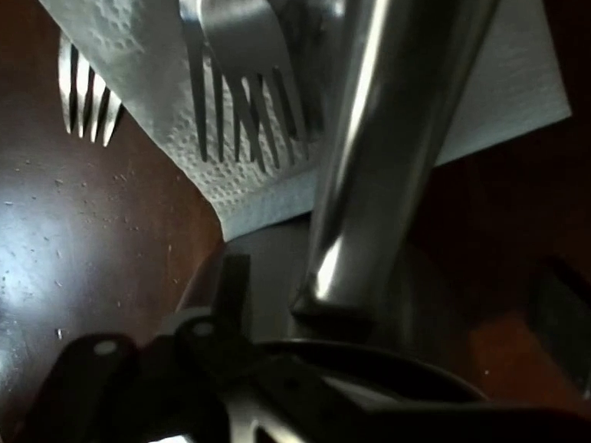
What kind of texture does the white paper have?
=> Embossed with small bumps
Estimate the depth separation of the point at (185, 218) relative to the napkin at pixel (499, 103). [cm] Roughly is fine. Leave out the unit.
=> 6
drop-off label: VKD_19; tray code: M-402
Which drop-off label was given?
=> The drop-off label given is VKD_19.
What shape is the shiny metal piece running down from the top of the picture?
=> It is a long, straight bar with a blunt lower end.
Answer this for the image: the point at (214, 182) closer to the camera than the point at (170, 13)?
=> No.
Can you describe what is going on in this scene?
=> Several metal forks are lying on and beside a white paper napkin on a dark, shiny reddish-brown surface. A thick, shiny metal bar crosses the napkin, and dark gripper parts fill the bottom of the view. The lighting is dim, with a bright reflection on the left.
